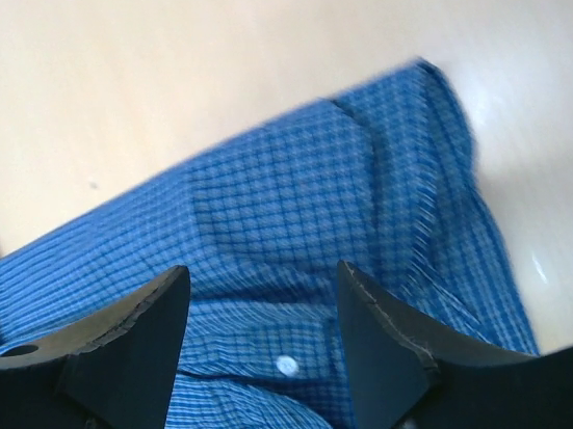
Depth of the spot at [347, 136] from the viewer? Give it in cm. Roughly is fine. Answer in JSON.
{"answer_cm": 23}
how far is it the spot at [81, 424] to the spot at [171, 94]
Give it in cm. Roughly is fine. Answer in JSON.
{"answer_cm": 25}
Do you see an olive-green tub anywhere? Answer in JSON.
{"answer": false}
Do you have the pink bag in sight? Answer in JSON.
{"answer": false}
What's the distance from my viewpoint to the pale button? Give it in cm. Roughly is fine. Answer in JSON.
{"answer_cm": 26}
